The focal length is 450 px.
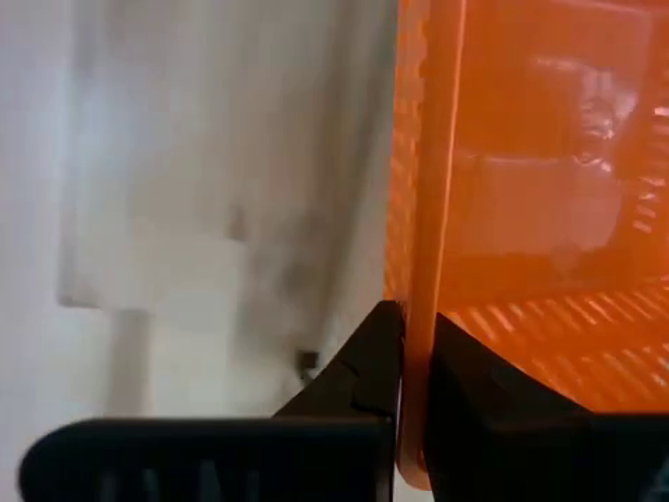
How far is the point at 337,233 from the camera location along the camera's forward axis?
0.905 ft

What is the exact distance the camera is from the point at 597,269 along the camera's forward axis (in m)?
0.19

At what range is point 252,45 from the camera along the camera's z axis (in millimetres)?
238

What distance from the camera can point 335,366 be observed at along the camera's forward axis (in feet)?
0.24

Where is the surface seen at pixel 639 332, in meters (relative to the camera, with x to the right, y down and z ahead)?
(0.116, 0.031, 0.165)

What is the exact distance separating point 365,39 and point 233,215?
123 mm

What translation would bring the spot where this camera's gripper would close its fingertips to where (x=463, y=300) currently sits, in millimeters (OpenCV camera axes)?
(35, 2, 77)

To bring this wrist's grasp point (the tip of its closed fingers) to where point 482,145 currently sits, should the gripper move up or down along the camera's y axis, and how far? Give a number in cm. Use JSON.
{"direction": "up", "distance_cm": 5.9}

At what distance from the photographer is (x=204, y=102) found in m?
0.24

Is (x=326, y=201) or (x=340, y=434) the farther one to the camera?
(x=326, y=201)

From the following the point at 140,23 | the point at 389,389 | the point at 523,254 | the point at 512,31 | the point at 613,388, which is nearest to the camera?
the point at 389,389

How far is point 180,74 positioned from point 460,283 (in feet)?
0.56

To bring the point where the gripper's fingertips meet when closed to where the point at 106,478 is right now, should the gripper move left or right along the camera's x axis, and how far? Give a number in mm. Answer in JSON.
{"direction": "left", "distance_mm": 37}

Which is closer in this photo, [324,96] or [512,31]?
[512,31]

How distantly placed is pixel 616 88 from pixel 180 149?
0.20 m

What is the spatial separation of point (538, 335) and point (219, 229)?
0.559ft

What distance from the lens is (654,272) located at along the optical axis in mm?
198

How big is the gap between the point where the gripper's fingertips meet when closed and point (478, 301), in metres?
0.09

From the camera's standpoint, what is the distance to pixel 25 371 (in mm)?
241

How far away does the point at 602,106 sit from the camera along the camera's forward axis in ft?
0.59

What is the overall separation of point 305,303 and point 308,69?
13.4 cm

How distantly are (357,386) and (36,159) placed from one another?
220 mm

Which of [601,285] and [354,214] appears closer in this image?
[601,285]

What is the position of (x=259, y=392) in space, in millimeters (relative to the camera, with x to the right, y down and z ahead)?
(-45, 87, 284)

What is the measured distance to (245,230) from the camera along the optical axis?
10.18 inches

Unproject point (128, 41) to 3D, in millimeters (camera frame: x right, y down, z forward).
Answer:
(-97, -99, 222)

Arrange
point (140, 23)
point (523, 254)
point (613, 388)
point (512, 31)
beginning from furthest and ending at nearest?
point (140, 23) → point (523, 254) → point (512, 31) → point (613, 388)
